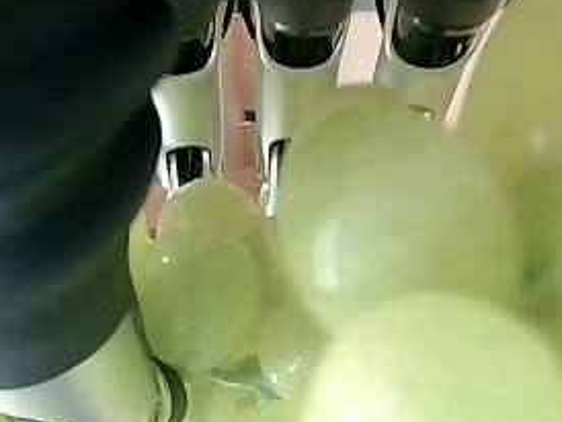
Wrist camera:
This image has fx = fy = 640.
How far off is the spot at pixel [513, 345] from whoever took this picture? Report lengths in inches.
2.8
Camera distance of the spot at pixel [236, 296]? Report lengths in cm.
10.5
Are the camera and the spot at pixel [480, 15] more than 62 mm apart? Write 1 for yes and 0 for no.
1
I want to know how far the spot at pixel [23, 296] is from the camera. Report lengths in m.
0.061
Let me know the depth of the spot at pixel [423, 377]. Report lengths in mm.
70
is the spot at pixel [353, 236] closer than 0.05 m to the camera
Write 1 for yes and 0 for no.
0
